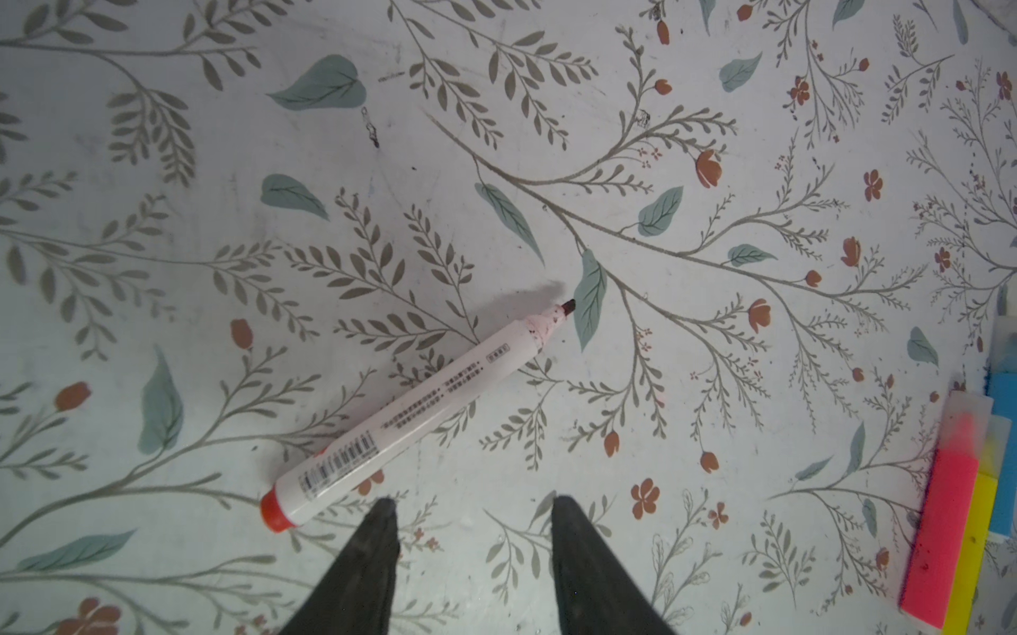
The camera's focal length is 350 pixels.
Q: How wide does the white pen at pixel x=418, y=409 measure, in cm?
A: Approximately 1.5 centimeters.
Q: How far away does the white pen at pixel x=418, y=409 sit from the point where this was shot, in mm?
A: The depth is 124 millimeters.
